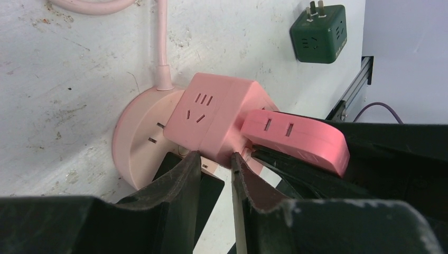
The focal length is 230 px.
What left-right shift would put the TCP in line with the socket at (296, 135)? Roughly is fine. right 4 centimeters
